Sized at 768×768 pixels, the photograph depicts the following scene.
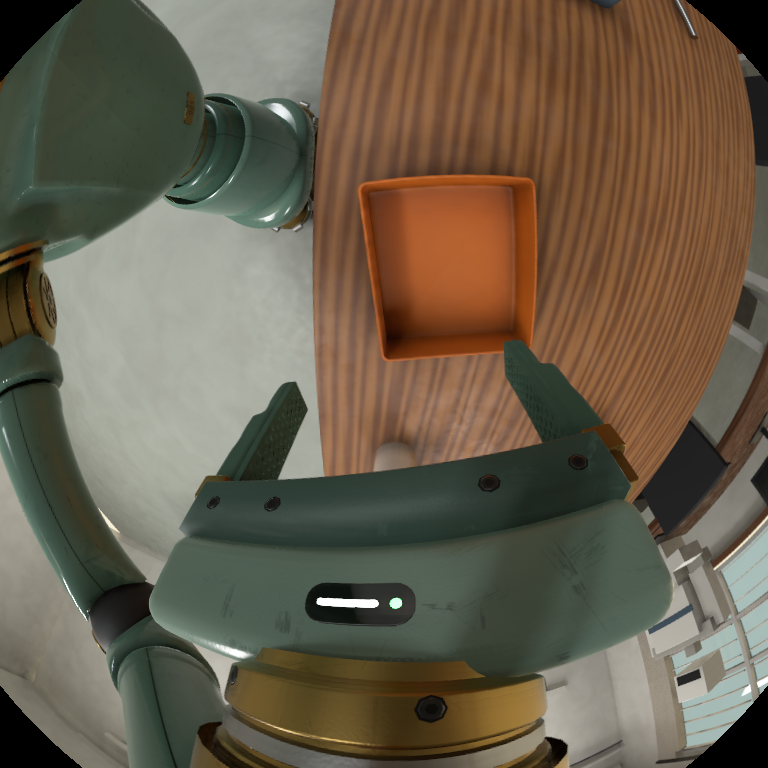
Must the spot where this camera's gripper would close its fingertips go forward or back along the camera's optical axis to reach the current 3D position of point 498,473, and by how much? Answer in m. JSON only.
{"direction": "back", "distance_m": 0.095}

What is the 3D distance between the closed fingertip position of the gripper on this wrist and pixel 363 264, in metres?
0.277

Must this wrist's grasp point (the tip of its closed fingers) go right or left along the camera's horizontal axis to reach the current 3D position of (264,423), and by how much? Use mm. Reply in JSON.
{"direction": "left", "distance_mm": 62}

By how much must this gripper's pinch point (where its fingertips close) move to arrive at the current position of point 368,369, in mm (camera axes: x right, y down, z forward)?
(-32, -19, 309)

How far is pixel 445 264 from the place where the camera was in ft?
1.200

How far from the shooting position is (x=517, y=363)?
121 mm

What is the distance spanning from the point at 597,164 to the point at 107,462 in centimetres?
382.7

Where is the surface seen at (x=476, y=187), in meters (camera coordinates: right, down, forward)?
(0.119, -0.253, 0.307)

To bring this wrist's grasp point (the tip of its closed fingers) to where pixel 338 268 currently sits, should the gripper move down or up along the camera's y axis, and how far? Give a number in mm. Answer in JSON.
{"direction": "up", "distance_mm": 156}

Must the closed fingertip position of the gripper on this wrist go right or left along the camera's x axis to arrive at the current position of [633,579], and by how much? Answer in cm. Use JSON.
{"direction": "right", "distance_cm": 3.2}

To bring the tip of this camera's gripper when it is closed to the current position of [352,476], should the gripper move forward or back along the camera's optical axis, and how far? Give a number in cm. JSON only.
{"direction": "back", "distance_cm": 8.5}

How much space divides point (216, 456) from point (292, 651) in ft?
6.815

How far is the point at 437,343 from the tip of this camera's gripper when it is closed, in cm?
25.8

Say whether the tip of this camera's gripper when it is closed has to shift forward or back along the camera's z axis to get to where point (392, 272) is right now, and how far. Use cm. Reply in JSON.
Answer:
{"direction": "forward", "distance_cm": 22.3}

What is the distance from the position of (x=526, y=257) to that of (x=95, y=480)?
4601 mm

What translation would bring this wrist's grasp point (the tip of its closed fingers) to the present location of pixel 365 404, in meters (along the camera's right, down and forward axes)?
(-0.039, 0.038, 0.344)

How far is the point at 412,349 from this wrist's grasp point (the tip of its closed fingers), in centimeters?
24.2

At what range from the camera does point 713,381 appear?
120.9 centimetres

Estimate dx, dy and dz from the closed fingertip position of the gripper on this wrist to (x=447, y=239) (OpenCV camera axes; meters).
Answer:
(0.075, -0.186, 0.195)

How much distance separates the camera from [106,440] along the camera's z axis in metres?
1.829
